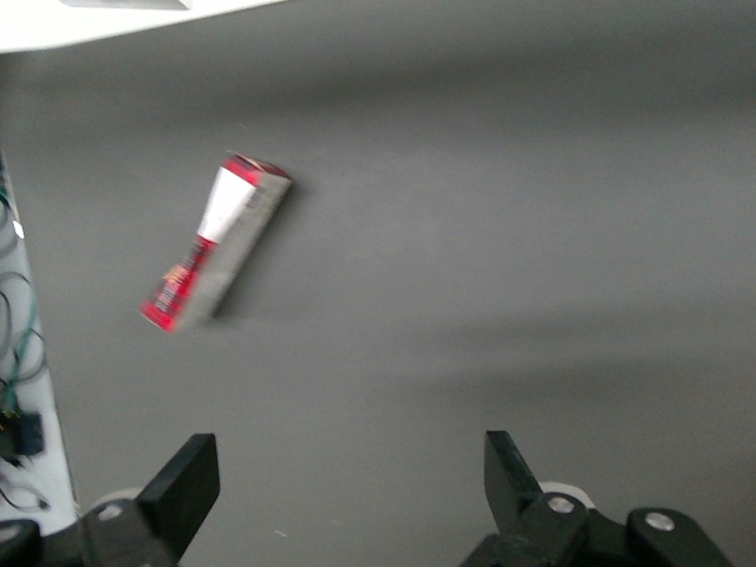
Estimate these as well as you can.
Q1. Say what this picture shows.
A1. A long red, white and grey carton lies on a plain grey surface, with black gripper fingers at the bottom of the view.

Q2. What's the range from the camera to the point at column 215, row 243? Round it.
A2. Depth: 19 inches.

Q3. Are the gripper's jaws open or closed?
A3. The jaws are open, with a wide gap between them.

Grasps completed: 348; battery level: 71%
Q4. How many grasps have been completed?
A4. 348 grasps

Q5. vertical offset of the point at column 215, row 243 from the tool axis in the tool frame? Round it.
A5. Target offset 2 inches up.

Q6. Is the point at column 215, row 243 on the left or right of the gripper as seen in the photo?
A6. Left, judging by the image.

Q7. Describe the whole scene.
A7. A wrist or gripper camera looks over a mostly bare grey surface with a slightly blurry red, white and grey carton lying at an angle. Two black gripper fingers reach in from the bottom edge. Along the left side there is a pale area with tangled wires and a small dark part.

